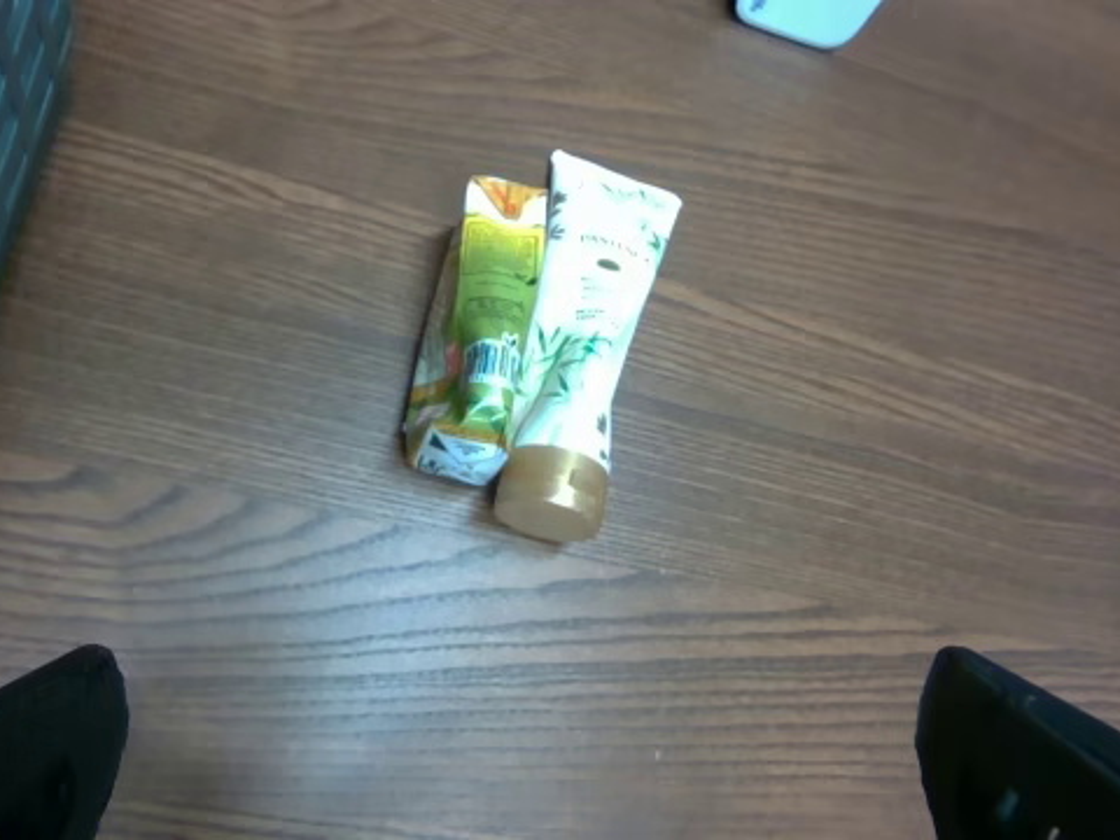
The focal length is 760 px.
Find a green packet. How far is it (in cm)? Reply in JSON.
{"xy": [467, 372], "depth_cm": 31.1}
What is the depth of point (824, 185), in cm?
48.0
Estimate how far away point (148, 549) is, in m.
0.313
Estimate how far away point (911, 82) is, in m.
0.533
